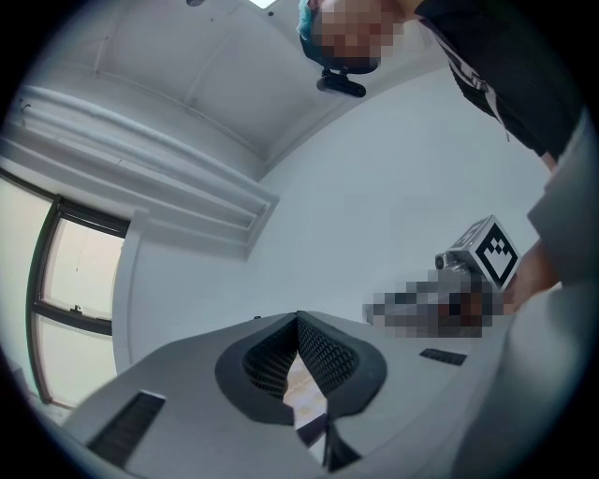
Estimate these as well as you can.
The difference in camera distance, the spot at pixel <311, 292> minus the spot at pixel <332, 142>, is -18.0 cm.
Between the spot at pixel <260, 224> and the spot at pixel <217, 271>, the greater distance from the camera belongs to the spot at pixel <260, 224>.
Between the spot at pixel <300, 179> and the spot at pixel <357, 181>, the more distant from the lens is the spot at pixel <300, 179>.
